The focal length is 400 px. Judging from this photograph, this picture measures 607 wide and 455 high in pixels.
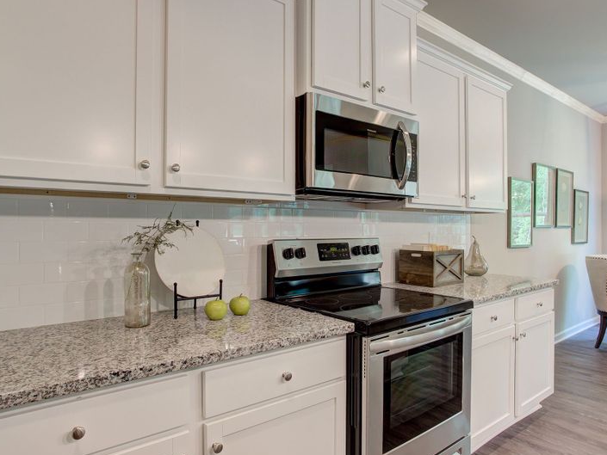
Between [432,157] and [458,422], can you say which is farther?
[432,157]

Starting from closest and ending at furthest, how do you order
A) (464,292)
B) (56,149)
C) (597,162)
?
(56,149) → (464,292) → (597,162)

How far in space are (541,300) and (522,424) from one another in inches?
31.9

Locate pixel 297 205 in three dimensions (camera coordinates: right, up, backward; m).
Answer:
(-0.03, 0.12, -2.11)

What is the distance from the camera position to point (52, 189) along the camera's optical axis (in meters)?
1.19

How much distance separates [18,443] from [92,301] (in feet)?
2.22

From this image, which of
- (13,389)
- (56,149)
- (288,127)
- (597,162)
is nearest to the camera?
(13,389)

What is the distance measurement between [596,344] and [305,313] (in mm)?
4091

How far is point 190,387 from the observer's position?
111 centimetres

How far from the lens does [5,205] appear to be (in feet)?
4.40

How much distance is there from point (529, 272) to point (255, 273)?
10.5 feet

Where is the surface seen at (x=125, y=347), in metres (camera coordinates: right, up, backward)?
(-0.52, -0.35, -1.15)

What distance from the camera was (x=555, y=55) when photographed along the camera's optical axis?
11.5 ft

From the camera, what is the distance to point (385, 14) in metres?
2.00

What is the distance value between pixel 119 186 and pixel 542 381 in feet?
9.40

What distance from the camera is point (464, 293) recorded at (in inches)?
84.8

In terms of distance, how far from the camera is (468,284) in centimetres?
254

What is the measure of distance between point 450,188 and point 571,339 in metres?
3.30

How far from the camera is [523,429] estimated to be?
8.36 ft

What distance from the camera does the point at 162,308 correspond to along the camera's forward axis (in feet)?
5.41

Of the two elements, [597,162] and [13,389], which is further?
[597,162]

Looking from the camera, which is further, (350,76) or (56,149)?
(350,76)

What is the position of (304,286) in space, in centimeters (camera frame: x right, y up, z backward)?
(0, -30, -199)
